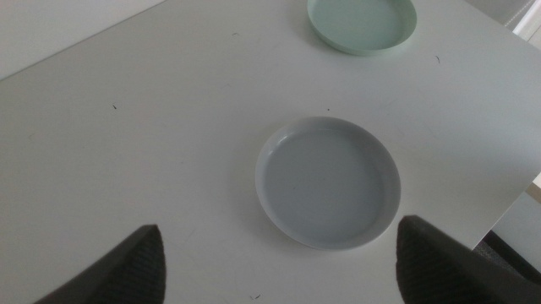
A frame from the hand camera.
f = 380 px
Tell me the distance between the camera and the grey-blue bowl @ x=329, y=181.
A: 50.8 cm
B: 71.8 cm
A

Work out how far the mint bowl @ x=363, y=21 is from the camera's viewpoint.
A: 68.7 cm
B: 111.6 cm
A

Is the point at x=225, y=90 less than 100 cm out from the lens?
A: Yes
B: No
A

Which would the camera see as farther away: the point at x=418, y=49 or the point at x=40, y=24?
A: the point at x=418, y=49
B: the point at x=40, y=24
A

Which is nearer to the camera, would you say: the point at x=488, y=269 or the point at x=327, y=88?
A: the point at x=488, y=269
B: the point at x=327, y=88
A

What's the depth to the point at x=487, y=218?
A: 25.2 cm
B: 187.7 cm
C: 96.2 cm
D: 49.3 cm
D

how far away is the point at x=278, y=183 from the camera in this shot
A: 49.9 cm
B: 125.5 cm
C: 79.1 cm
A

